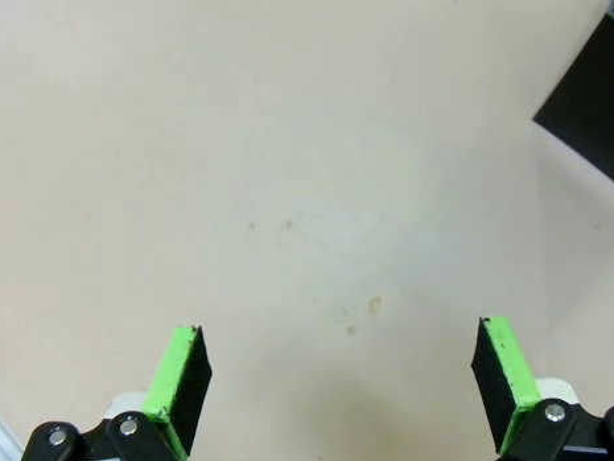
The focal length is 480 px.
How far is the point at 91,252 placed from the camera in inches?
13.58

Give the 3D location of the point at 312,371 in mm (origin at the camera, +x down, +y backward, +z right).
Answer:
(93, -308, 3)

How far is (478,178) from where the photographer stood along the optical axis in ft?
1.01

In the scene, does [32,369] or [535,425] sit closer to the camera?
[535,425]

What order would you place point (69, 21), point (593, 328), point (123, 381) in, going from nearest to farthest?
point (593, 328), point (123, 381), point (69, 21)

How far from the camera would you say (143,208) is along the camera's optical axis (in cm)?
34.2

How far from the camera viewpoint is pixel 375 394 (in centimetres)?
29.9

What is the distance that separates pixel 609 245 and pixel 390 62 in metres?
0.20

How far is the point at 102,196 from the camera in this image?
350 mm

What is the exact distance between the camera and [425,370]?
0.973 feet

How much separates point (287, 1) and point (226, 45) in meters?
0.06

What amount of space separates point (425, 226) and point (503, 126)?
0.09 m

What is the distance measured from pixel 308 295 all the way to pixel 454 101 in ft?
0.55

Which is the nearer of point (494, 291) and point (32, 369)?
point (494, 291)

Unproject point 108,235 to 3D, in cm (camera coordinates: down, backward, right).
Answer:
(0.5, -34.4, -15.0)

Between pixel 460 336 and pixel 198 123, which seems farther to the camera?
pixel 198 123

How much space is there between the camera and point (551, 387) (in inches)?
3.83

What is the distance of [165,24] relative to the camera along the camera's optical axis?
0.36m

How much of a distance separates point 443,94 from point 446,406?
0.21 meters

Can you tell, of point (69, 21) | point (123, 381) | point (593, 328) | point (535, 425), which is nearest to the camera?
point (535, 425)

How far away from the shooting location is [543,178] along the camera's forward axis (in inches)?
11.83

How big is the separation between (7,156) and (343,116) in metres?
0.30

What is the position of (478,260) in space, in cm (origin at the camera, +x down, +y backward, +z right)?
(2.0, -30.1, 11.2)
